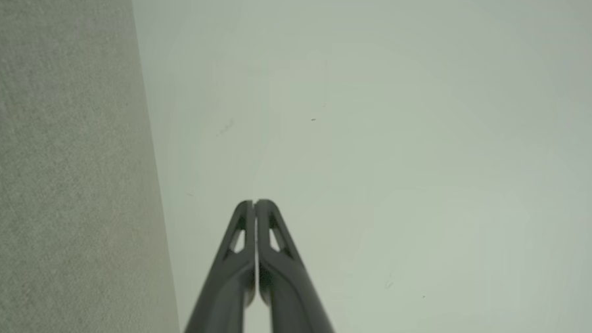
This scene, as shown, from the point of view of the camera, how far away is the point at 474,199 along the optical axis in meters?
0.586

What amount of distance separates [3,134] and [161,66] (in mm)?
423

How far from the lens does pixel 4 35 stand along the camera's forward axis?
12.5cm

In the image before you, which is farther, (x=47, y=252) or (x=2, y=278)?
(x=47, y=252)

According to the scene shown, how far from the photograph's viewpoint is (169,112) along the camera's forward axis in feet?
1.783

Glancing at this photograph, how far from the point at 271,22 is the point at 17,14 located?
1.282ft

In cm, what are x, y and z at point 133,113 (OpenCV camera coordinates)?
(-14.9, -4.9, 27.9)

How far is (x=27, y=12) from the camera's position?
0.139 m

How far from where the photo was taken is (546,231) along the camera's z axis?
0.627m

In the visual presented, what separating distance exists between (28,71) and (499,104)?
58.7 centimetres

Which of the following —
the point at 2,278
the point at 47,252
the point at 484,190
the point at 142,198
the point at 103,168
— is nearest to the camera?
the point at 2,278

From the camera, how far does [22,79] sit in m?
0.138

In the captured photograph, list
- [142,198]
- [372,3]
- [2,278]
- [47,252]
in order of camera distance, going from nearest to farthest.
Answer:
1. [2,278]
2. [47,252]
3. [142,198]
4. [372,3]

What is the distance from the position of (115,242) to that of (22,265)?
0.347ft

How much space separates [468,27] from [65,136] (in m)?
0.521

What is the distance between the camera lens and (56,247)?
0.555 ft

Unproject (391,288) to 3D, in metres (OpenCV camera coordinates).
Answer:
(0.181, 0.236, 0.671)

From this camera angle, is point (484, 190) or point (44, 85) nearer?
point (44, 85)

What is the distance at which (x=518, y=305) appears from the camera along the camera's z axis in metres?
0.677

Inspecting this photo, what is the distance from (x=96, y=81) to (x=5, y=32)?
0.276ft

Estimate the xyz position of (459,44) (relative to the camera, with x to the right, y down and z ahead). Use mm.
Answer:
(230, -175, 494)

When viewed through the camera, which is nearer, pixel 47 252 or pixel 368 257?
pixel 47 252

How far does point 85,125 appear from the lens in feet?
0.642
